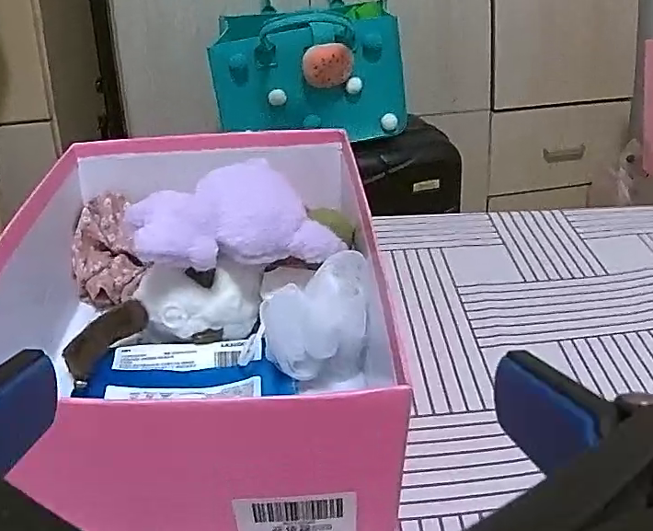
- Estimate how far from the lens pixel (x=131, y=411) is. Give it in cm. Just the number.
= 23.5
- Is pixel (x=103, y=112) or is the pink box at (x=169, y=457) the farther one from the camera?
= pixel (x=103, y=112)
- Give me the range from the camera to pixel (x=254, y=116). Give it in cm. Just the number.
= 103.9
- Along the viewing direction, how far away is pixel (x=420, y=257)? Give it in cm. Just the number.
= 54.3
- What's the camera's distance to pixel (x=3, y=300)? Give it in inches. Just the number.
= 13.6
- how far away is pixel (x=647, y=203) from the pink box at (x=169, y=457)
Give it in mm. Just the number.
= 1271
